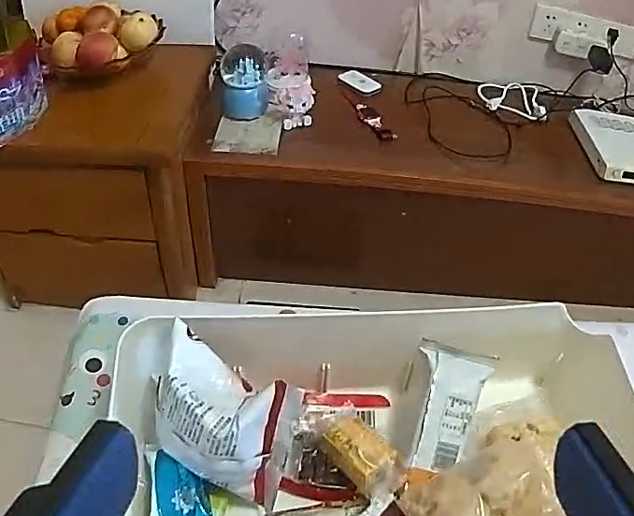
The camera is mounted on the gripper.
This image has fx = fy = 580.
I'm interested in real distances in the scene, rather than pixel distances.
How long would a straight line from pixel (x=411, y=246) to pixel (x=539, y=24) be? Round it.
0.61 metres.

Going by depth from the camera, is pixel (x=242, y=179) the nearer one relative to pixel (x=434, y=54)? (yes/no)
Yes.

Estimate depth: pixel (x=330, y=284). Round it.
1.31 metres.

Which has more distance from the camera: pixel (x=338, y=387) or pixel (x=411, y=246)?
Pixel (x=411, y=246).

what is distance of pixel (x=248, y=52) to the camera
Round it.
1.08 metres.

